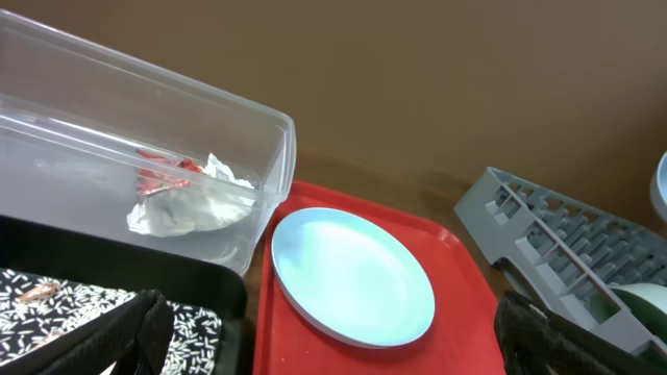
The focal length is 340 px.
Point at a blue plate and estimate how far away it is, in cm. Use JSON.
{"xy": [352, 280], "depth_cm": 36.3}
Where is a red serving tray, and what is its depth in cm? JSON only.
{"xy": [456, 349], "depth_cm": 34.2}
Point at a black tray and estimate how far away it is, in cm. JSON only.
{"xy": [45, 250], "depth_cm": 23.4}
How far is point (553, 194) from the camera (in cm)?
67.2
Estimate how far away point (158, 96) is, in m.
0.38
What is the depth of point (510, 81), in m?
0.60
